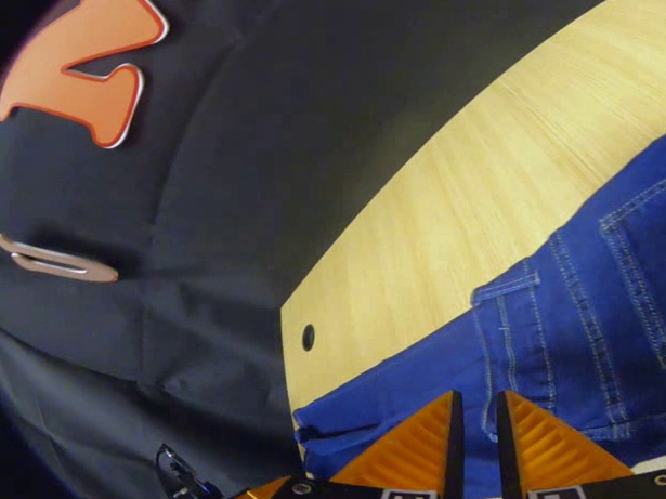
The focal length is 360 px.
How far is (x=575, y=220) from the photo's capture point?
179 millimetres

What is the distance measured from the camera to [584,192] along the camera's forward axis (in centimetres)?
22.7

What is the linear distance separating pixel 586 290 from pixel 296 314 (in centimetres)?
61.2

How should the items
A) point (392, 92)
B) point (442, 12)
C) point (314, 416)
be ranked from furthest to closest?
1. point (314, 416)
2. point (392, 92)
3. point (442, 12)

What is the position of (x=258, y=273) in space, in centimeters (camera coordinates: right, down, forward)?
(-14.7, 5.0, 65.6)

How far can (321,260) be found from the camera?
66.3cm

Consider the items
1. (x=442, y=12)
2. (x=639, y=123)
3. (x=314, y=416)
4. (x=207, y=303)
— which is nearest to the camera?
(x=639, y=123)

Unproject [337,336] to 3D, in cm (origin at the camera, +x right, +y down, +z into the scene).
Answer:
(0.1, 15.2, 52.9)

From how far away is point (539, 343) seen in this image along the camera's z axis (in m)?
0.18

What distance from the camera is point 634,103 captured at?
19.7 cm

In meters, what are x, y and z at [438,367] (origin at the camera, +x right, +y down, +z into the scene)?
(0.094, 0.130, 0.304)

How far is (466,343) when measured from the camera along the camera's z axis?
11.05 inches

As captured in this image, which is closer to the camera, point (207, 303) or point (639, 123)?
point (639, 123)

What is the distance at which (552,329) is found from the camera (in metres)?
0.18

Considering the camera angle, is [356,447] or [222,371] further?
[222,371]

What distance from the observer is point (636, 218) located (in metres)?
0.13

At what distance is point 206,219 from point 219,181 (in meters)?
0.09

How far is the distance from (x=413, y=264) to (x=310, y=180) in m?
0.20

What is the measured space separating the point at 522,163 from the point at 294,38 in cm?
29.0

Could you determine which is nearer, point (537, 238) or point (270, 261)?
point (537, 238)

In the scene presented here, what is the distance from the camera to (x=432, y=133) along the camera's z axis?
446mm

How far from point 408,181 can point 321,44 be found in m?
0.25

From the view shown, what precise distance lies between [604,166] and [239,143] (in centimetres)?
40.3
